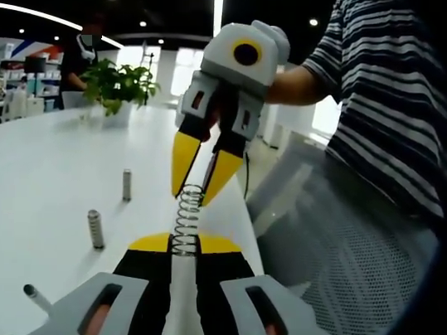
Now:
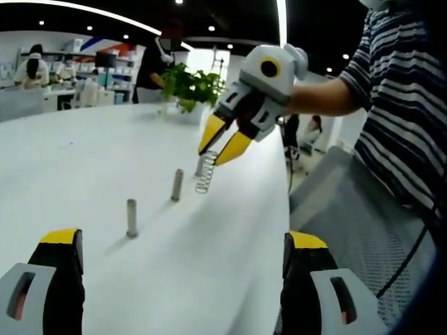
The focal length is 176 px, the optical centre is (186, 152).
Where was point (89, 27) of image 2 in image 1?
[22, 30]
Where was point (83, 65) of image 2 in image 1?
[13, 73]
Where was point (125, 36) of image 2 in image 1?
[56, 38]
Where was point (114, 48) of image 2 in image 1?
[44, 51]
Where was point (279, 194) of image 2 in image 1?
[233, 205]
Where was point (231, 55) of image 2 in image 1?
[162, 50]
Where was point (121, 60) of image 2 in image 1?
[51, 63]
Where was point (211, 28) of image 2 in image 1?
[143, 24]
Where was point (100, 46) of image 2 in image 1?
[31, 49]
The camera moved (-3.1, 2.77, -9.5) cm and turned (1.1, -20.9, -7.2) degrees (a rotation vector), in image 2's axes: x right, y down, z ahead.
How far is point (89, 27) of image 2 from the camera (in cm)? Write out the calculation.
In image 1: (22, 30)
Lens distortion: too large to triangulate
Depth by eye ≈ 362.4 cm
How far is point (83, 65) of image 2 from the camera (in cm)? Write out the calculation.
In image 1: (13, 73)
Lens distortion: too large to triangulate
Depth by eye ≈ 389.4 cm
